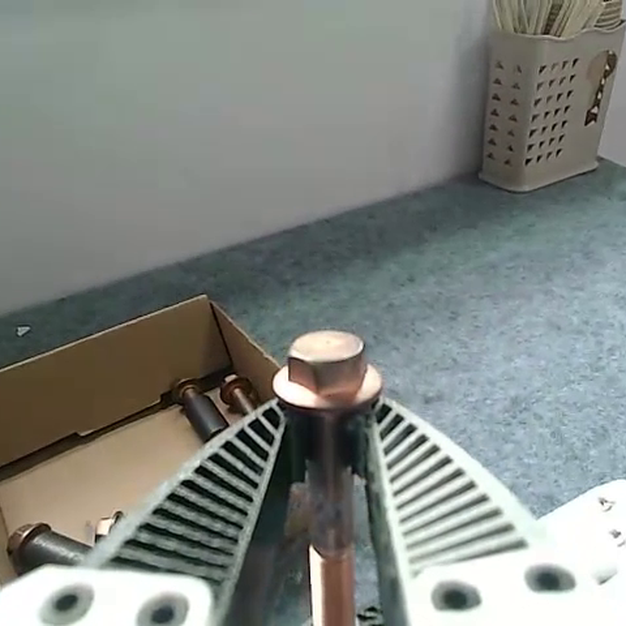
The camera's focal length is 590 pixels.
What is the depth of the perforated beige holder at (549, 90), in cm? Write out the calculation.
True size ≈ 14.9 cm
Opposite edges: (547, 184), (557, 38)
Size in the image = √((557 - 547)² + (184 - 38)²) = 146 px
Distance = focal length · true size / size in the image = 590 · 14.9 / 146 = 60.2 cm
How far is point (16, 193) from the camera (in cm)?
42.2
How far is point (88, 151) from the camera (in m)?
0.44
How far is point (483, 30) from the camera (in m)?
0.59
